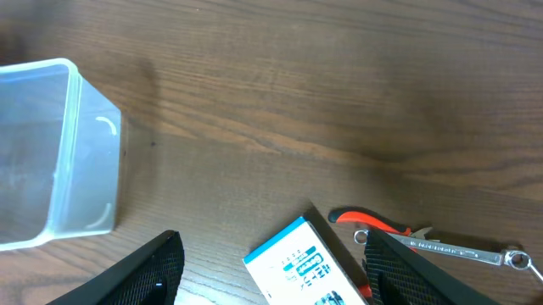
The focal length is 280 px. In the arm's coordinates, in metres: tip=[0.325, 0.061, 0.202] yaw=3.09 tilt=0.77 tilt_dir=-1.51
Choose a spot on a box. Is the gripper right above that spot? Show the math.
Box: at (297, 272)
Spot straight below the gripper: (290, 249)
Gap right in the image ~ 0.006 m
Gap up in the image ~ -0.021 m
Image right, in the arm's axes = (cos(yaw), sin(yaw)) = (cos(3.09), sin(3.09)) = (-0.999, 0.052)
Image up, in the arm's axes = (-sin(yaw), cos(yaw)) = (-0.052, -0.999)
Move = gap right * image right + gap up * image up = 0.006 * (-0.999, 0.052) + (-0.021) * (-0.052, -0.999) = (-0.005, 0.021) m
Target = tip + move = (0.325, 0.061) + (-0.005, 0.021) = (0.320, 0.082) m
Distance to move = sqrt((-0.005)**2 + 0.021**2) = 0.022 m
Lined up (within 0.02 m)? 0.022 >= 0.02, so no
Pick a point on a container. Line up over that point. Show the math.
Container: at (47, 140)
Spot straight below the gripper: (290, 249)
Gap right in the image ~ -0.324 m
Gap up in the image ~ 0.136 m
Image right, in the arm's axes = (cos(yaw), sin(yaw)) = (cos(3.09), sin(3.09)) = (-0.999, 0.052)
Image up, in the arm's axes = (-sin(yaw), cos(yaw)) = (-0.052, -0.999)
Move = gap right * image right + gap up * image up = -0.324 * (-0.999, 0.052) + 0.136 * (-0.052, -0.999) = (0.317, -0.153) m
Target = tip + move = (0.325, 0.061) + (0.317, -0.153) = (0.642, -0.092) m
Distance to move = sqrt(0.317**2 + (-0.153)**2) = 0.352 m
Lined up to begin with (within 0.02 m)? 0.352 >= 0.02, so no
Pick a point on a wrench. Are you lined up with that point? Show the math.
Wrench: at (515, 258)
Spot straight below the gripper: (290, 249)
Gap right in the image ~ 0.218 m
Gap up in the image ~ -0.009 m
Image right, in the arm's axes = (cos(yaw), sin(yaw)) = (cos(3.09), sin(3.09)) = (-0.999, 0.052)
Image up, in the arm's axes = (-sin(yaw), cos(yaw)) = (-0.052, -0.999)
Move = gap right * image right + gap up * image up = 0.218 * (-0.999, 0.052) + (-0.009) * (-0.052, -0.999) = (-0.217, 0.020) m
Target = tip + move = (0.325, 0.061) + (-0.217, 0.020) = (0.108, 0.081) m
Distance to move = sqrt((-0.217)**2 + 0.020**2) = 0.218 m
Lined up (within 0.02 m)? 0.218 >= 0.02, so no
